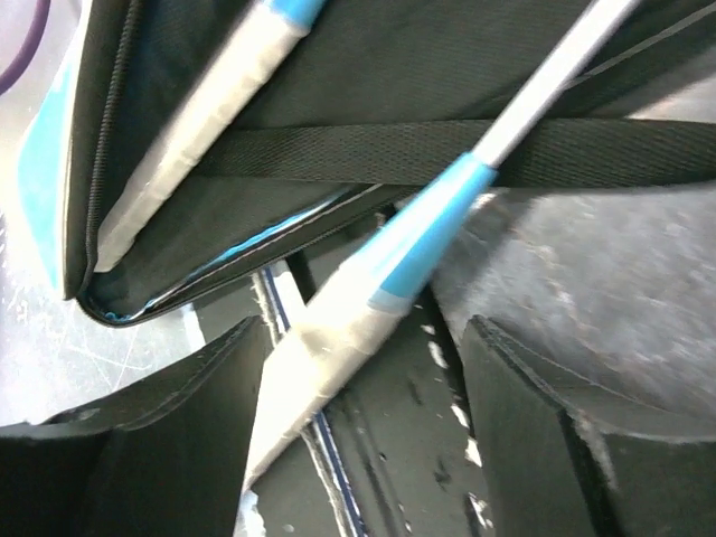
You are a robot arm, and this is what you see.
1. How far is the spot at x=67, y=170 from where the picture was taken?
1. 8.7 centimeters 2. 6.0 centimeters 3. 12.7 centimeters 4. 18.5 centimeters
4
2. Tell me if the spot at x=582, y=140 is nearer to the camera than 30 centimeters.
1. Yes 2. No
1
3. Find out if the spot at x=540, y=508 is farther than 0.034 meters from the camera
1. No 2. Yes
2
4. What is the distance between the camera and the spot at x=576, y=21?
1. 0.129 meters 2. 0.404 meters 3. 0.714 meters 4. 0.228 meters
1
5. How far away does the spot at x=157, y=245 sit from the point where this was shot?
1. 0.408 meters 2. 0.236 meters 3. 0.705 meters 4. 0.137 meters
2
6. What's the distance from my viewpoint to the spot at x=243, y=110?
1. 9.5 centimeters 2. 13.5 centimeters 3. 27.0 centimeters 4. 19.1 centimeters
4
